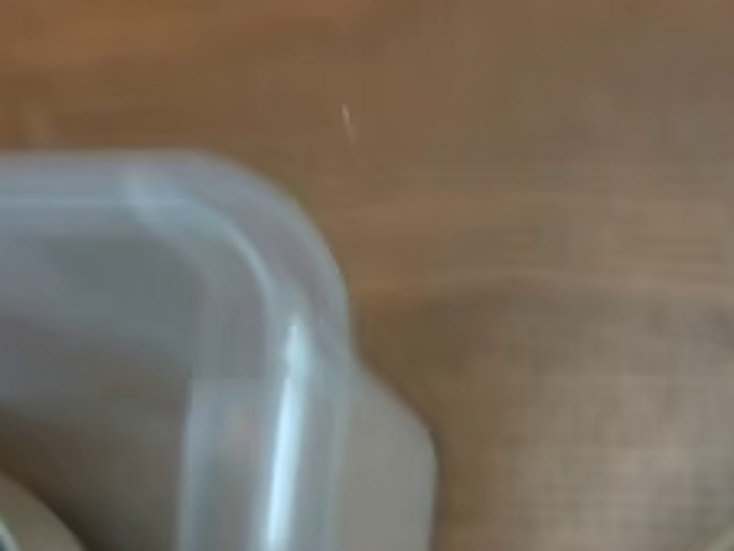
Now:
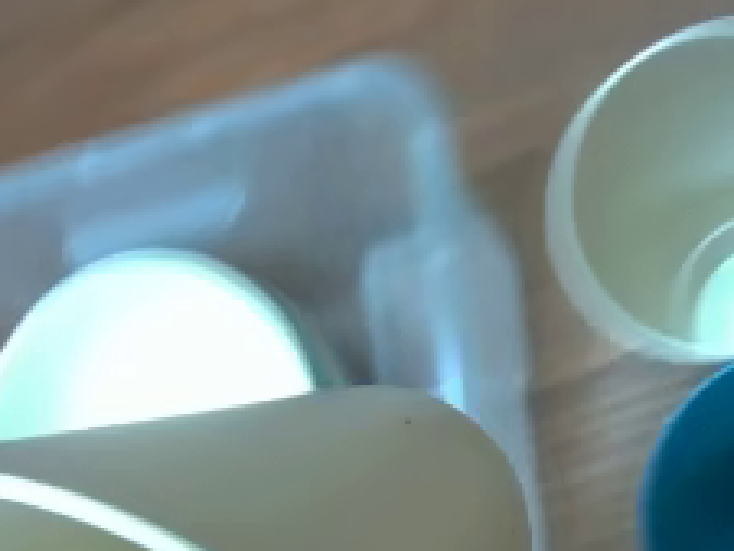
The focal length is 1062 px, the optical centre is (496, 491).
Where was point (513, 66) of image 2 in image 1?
[500, 145]
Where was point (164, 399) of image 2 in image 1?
out of view
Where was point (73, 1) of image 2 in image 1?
out of view
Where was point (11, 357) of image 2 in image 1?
out of view
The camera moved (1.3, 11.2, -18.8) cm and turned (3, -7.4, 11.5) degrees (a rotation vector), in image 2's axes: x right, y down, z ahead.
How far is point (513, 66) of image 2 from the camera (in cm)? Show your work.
Match in image 1: (500, 145)
Lens distortion: small
With the camera's turn undone = (500, 145) rotated by (-3, 7.4, -11.5) degrees = (573, 196)
Parallax in y = 196 − 66 = 130 px
Pixels from centre = 196 − 491 = -295 px
Depth = (focal length × move down − pixels from centre × move ahead) / parallax = (1062 × 11.2 − (-295) × (-18.8)) / 130 = (11894.4 − 5546) / 130 = 6348.4 / 130 = 48.8 cm
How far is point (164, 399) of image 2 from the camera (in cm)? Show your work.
Match in image 1: out of view, so can't triangulate
Depth ≈ 44.1 cm
